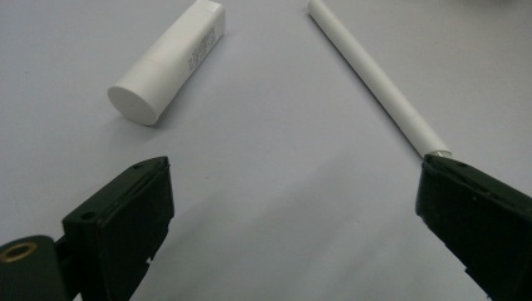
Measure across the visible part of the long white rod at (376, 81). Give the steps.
True span ~ 1.2 cm
Opposite edges: (369, 88), (385, 75)
Span in the image = sqrt((385 - 369)**2 + (88 - 75)**2) = 21 px
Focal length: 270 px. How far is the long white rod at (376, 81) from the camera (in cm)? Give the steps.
Depth = focal length * true span / span in the image = 270 * 1.2 / 21 = 15.4 cm
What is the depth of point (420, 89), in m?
0.178
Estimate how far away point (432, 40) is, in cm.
21.0
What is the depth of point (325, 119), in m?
0.156
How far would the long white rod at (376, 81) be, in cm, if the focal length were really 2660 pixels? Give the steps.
Depth = focal length * true span / span in the image = 2660 * 1.2 / 21 = 152.0 cm
